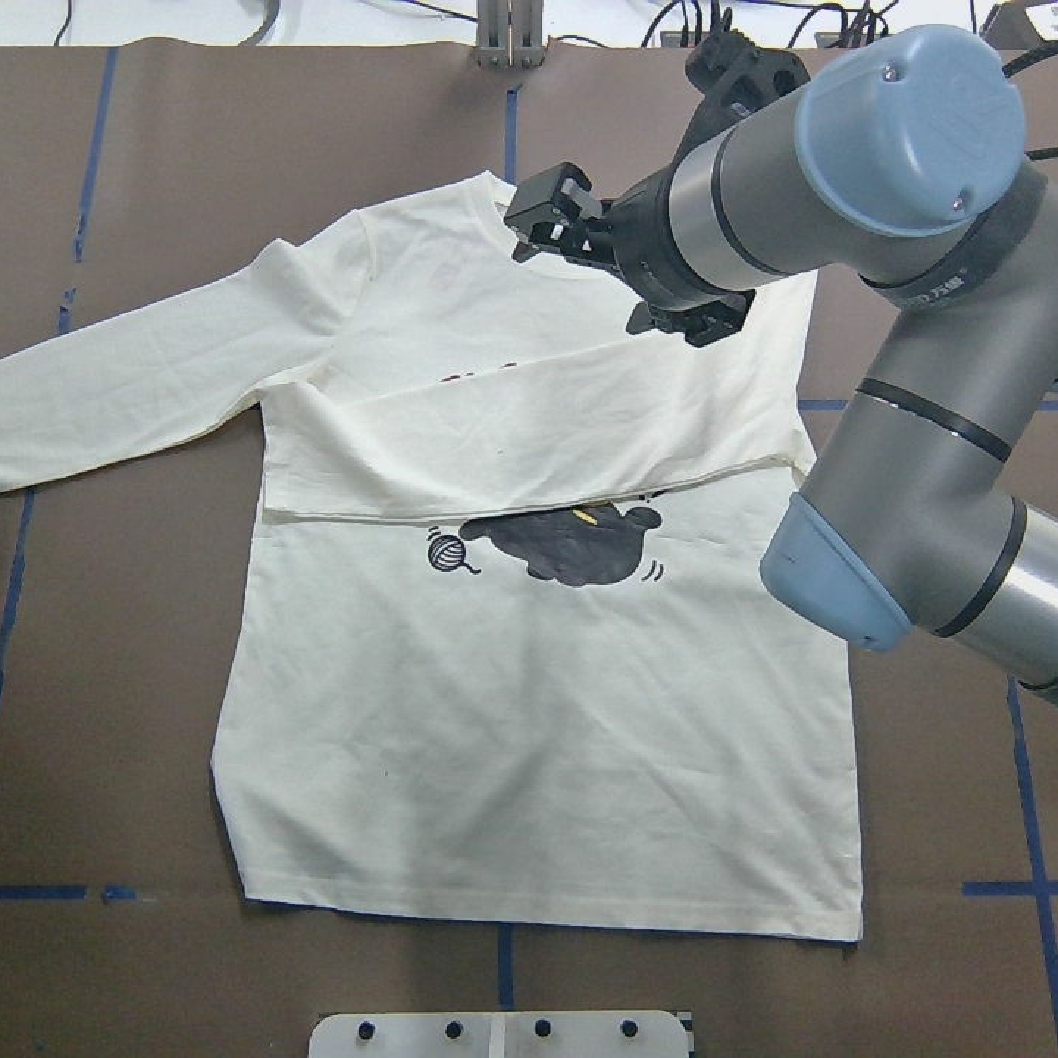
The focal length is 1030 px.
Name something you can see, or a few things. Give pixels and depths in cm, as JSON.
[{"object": "aluminium frame post", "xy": [509, 33], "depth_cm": 99.0}]
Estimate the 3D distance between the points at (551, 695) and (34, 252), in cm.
62.8
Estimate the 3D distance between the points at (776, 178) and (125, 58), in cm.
85.4
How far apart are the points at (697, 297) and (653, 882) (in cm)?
43.8
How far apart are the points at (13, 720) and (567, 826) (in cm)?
43.5
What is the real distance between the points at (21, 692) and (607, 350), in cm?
55.7
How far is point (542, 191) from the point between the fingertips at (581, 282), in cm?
10.6
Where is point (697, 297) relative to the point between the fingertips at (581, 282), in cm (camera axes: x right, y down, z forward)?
5.5, 4.1, -13.7
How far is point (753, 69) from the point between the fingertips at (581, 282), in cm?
18.6
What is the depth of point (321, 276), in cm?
92.9
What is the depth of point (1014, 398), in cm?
44.8
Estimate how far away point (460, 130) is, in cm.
100.5
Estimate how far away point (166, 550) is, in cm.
85.3
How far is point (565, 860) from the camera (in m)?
0.76
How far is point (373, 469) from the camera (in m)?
0.85
